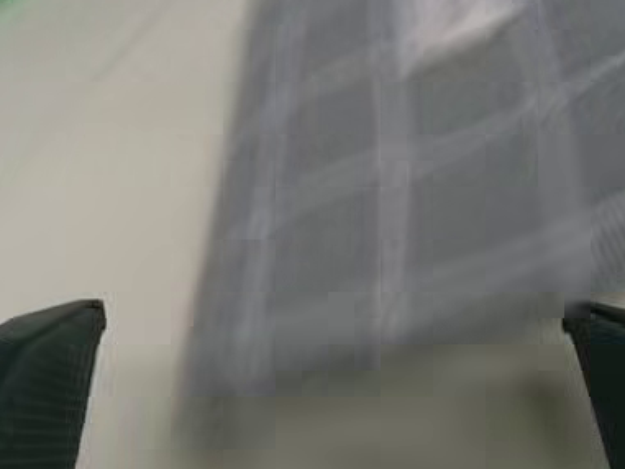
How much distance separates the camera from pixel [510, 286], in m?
0.119

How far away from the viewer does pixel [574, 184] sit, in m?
0.128

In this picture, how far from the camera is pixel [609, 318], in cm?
9.3

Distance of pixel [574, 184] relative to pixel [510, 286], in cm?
2.6

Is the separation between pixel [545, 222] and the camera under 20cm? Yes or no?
Yes

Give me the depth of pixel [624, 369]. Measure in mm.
86

